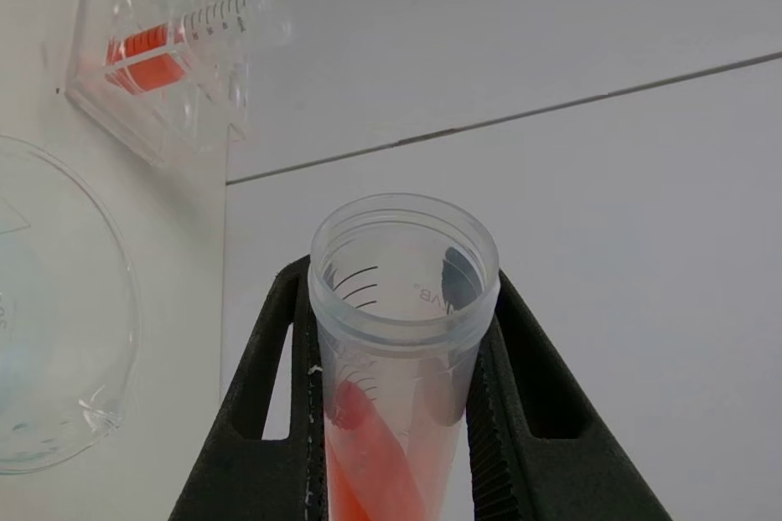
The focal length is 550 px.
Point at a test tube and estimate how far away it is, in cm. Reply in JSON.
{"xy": [401, 357], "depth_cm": 9.3}
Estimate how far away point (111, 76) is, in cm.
30.1
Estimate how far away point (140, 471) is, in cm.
30.8
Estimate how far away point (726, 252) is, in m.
0.329
